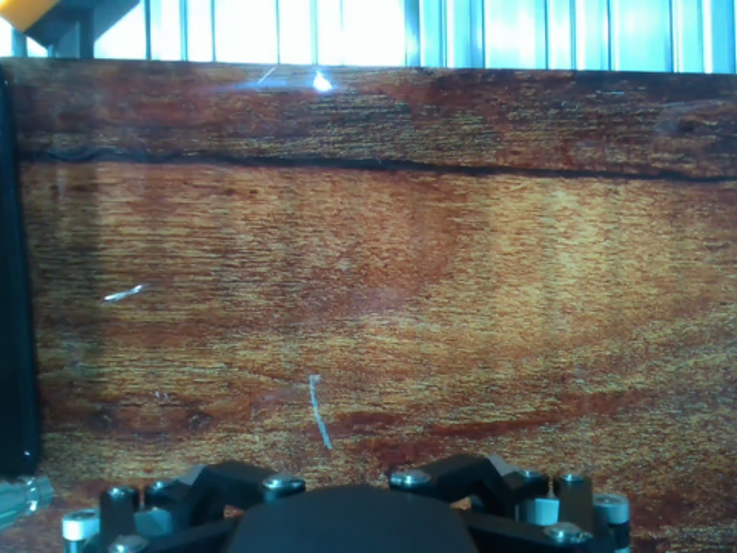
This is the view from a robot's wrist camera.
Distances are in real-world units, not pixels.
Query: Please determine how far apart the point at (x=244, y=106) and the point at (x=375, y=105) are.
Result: In the real scene, the point at (x=244, y=106) and the point at (x=375, y=105) are separated by 0.080 m, point to point.
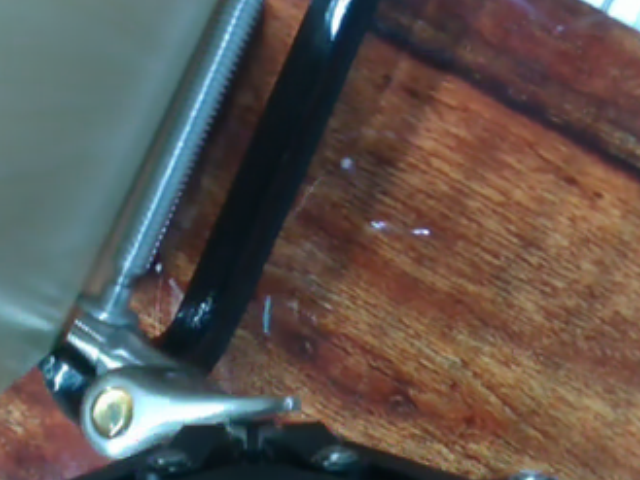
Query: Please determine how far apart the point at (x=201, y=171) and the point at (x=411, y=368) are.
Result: In the real scene, the point at (x=201, y=171) and the point at (x=411, y=368) are separated by 0.147 m, point to point.
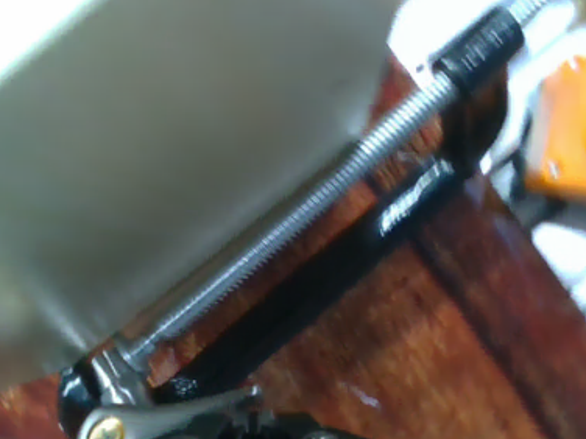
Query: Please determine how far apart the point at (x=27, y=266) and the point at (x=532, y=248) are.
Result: In the real scene, the point at (x=27, y=266) and the point at (x=532, y=248) are separated by 0.369 m, point to point.
